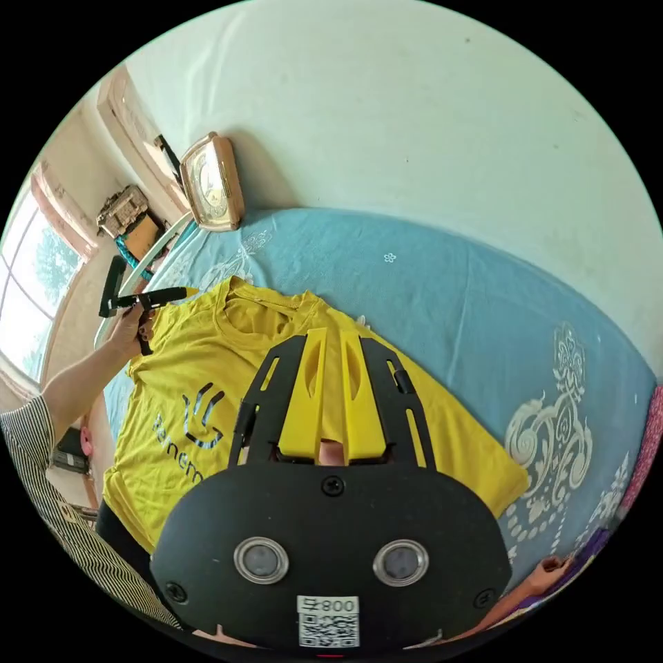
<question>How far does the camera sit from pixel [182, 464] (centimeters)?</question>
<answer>About 29.6 centimeters</answer>
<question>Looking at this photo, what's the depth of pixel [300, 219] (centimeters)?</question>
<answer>About 55.2 centimeters</answer>
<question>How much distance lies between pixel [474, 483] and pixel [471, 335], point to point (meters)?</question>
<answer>About 0.238 meters</answer>
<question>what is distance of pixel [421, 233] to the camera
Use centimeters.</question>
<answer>About 40.0 centimeters</answer>
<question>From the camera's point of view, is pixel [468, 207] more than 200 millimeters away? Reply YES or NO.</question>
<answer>YES</answer>
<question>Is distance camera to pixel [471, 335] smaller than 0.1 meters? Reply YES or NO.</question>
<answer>NO</answer>
